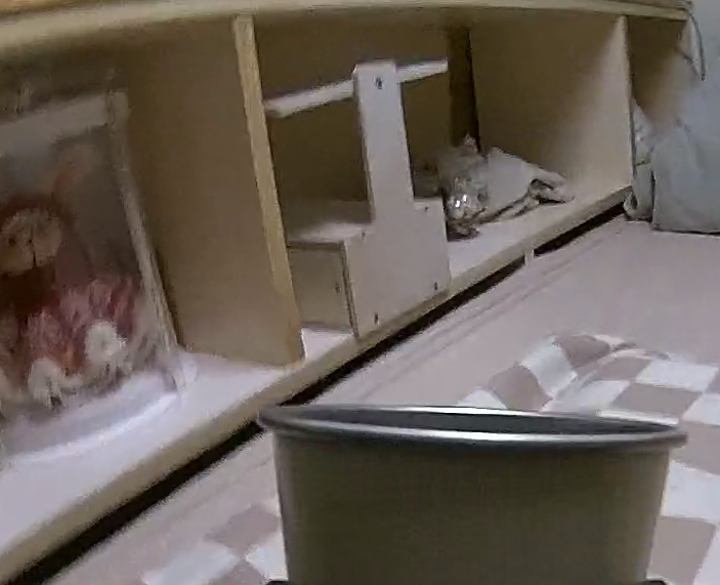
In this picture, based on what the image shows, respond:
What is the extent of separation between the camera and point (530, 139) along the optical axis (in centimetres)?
112.6

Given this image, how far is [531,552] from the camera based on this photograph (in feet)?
0.31

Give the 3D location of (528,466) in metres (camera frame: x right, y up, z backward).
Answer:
(0.021, -0.022, -0.092)

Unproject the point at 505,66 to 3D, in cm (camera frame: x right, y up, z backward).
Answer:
(21.1, 34.9, -111.5)

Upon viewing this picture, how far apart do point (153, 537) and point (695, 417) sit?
30.3cm

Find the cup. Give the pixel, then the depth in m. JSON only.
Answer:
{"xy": [466, 568], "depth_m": 0.095}

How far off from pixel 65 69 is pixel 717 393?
44.7cm

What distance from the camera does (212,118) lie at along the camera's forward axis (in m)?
0.51

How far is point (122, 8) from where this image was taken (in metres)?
0.41

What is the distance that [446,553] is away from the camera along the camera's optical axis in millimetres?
95

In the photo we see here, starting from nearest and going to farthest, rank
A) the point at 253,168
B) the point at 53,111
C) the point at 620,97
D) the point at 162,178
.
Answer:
the point at 53,111, the point at 253,168, the point at 162,178, the point at 620,97

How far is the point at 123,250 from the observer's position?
0.52 metres

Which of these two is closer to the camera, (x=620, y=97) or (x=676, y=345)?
(x=676, y=345)

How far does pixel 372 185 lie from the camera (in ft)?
1.93

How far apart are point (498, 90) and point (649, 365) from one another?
0.81 meters

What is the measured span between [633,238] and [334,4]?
1.685 feet

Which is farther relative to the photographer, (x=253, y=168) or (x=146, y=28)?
(x=253, y=168)

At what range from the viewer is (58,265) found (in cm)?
52.6

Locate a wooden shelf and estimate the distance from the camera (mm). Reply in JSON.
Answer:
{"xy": [250, 127], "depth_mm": 499}
